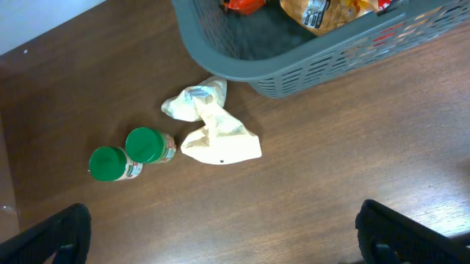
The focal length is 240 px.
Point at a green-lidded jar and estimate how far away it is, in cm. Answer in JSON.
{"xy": [111, 165], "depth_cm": 44.6}
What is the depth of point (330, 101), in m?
0.45
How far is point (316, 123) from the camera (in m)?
0.46
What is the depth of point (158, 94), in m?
0.54
